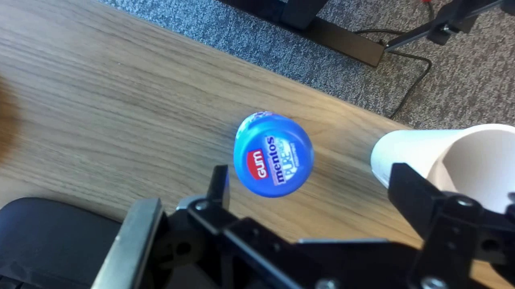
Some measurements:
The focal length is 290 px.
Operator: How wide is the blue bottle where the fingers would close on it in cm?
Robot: I'd say 5.2 cm.
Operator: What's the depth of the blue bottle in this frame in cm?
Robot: I'd say 18.3 cm.
